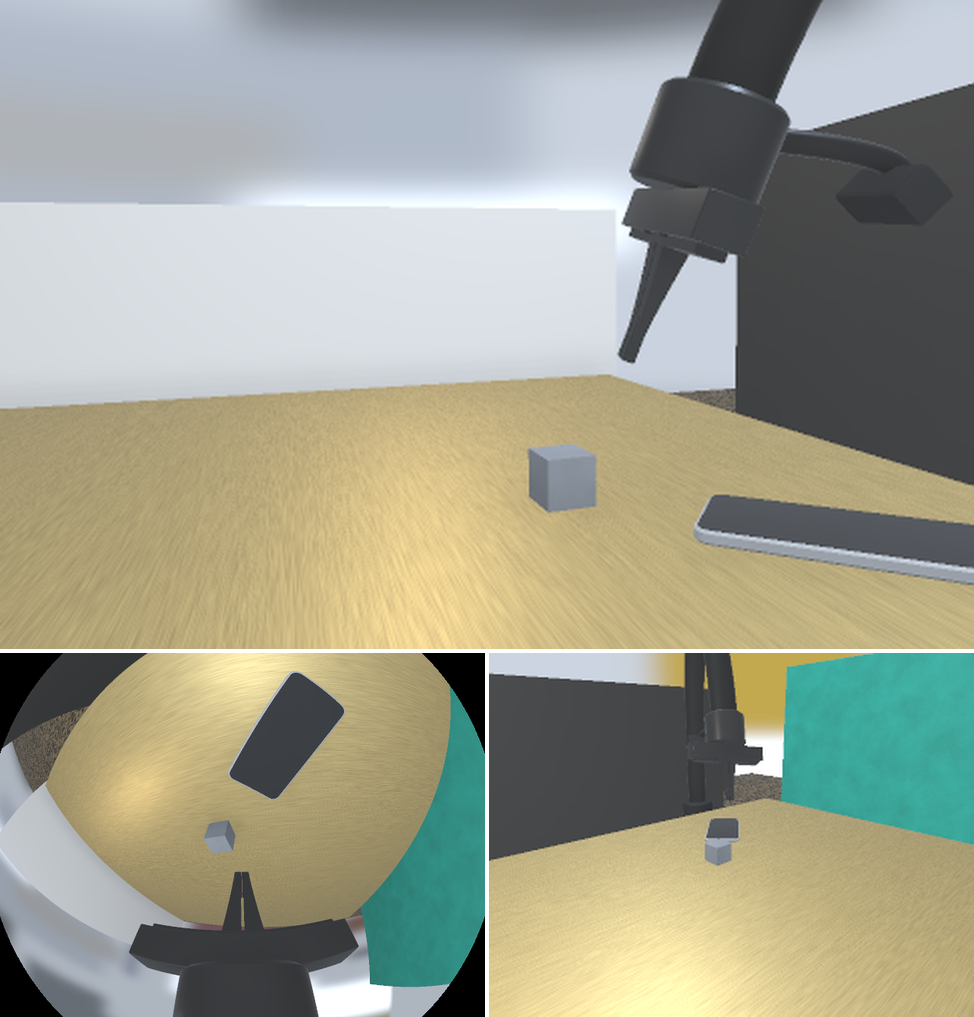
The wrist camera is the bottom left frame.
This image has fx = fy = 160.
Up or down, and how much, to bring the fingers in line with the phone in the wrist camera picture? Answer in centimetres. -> 13.7 centimetres up.
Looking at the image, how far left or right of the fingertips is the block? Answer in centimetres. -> 2.9 centimetres left.
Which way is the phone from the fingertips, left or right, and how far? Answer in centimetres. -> 4.7 centimetres right.
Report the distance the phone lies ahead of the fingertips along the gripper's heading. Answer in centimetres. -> 4.2 centimetres.
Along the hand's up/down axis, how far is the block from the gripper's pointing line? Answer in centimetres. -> 0.8 centimetres up.
